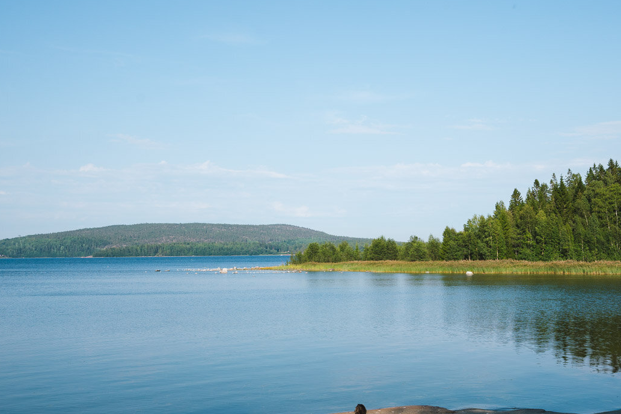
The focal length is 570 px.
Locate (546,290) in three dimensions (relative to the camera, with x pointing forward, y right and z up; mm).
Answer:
(67395, 29116, -10311)

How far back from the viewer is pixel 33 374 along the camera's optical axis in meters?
28.8

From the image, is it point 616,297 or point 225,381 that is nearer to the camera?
point 225,381

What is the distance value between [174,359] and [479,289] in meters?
53.2

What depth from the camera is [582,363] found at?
26167 mm

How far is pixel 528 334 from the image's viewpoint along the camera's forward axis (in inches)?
1402

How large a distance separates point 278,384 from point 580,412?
1246 cm

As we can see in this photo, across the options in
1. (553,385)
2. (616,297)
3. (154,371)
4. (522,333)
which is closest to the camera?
(553,385)

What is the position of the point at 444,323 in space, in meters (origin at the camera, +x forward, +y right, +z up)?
(43.09, 10.43, -9.09)

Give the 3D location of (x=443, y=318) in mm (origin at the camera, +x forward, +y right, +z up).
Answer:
(46621, 11172, -9377)

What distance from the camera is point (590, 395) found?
20299mm

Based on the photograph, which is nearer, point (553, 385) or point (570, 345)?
point (553, 385)

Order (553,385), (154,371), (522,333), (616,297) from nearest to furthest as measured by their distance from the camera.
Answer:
(553,385) < (154,371) < (522,333) < (616,297)

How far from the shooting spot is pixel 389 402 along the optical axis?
2084cm

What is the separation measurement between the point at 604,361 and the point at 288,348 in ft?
57.8

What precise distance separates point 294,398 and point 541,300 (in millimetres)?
41647

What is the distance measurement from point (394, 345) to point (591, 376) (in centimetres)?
1288

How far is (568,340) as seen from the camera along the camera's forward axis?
3262cm

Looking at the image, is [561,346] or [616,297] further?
[616,297]

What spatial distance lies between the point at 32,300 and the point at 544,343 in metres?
67.6

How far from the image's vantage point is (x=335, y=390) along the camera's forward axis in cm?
2314

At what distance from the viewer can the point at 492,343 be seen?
3309cm

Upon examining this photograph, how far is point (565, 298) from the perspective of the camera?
56568mm
